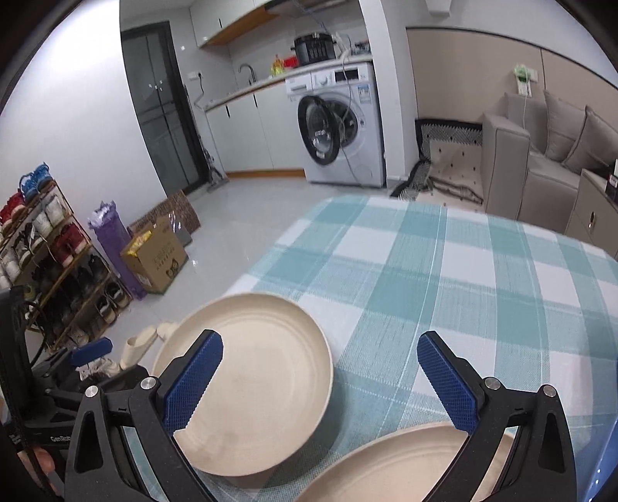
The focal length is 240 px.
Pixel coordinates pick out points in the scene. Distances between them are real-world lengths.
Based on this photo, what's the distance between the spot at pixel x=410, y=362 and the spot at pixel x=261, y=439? I'd say 0.15 m.
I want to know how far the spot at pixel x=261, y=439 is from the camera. Maybe 0.16 m.
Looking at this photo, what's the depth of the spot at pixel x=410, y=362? Roughly 0.19 m.
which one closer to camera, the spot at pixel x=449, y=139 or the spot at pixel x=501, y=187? I'd say the spot at pixel x=501, y=187.
